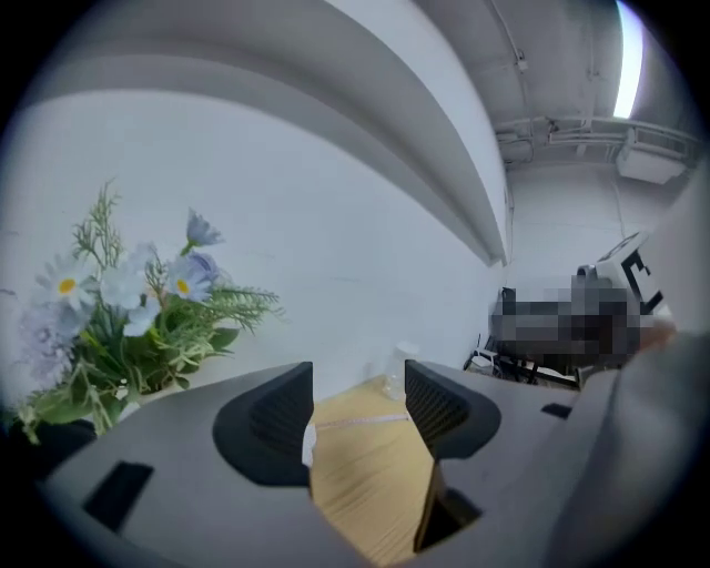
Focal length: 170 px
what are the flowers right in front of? a plain white wall
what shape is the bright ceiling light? it's a long, narrow strip that looks slightly curved through the lens.
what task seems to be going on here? it's hard to say for sure, but the open gripper seems to be reaching toward a table with some small items on it.
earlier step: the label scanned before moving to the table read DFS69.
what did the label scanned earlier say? DFS69
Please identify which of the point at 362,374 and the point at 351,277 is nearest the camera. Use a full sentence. Comparing how far the point at 362,374 and the point at 351,277 are from the camera, the nearer is the point at 351,277.
